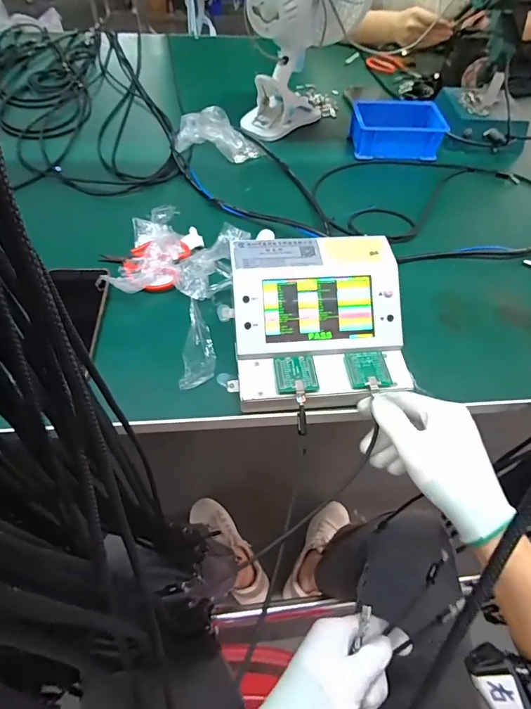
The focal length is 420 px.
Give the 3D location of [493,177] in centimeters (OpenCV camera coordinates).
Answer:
(37.5, -29.0, 68.5)

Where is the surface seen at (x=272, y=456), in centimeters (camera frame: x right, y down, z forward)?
(1.9, 28.9, 118.8)

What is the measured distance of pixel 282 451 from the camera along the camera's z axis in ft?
3.935

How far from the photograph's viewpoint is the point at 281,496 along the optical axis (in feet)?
3.806

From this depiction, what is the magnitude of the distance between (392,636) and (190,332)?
350 mm

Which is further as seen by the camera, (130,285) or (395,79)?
(395,79)

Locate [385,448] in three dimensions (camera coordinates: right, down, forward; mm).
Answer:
(112, 87, 389)

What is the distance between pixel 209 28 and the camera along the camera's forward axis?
1.503m

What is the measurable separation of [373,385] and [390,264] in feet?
0.423

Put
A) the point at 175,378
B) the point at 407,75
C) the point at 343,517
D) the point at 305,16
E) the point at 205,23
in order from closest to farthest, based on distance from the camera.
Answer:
the point at 175,378 < the point at 305,16 < the point at 407,75 < the point at 343,517 < the point at 205,23

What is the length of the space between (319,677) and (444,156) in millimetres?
747

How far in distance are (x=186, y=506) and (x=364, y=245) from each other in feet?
2.721

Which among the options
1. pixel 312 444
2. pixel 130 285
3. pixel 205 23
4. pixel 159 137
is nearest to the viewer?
pixel 130 285

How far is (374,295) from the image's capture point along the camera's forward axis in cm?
42.7

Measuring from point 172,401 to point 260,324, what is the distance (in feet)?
0.373

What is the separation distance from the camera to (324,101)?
0.801m

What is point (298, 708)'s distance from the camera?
29.6cm

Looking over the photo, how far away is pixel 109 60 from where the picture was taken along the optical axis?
0.849 metres

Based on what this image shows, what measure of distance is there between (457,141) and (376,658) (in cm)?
77.6

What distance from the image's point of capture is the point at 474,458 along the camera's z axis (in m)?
0.342

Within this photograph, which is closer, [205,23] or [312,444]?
[312,444]

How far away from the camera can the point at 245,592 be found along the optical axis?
0.887 meters
